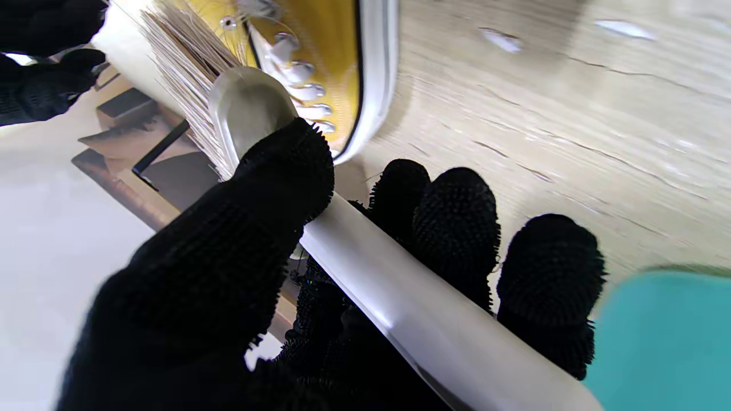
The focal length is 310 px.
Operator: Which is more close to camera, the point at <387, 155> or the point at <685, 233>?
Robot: point at <685, 233>
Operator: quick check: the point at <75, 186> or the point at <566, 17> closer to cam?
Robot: point at <566, 17>
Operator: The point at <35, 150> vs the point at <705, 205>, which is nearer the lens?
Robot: point at <705, 205>
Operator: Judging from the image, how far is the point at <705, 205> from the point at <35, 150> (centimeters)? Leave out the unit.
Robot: 93.8
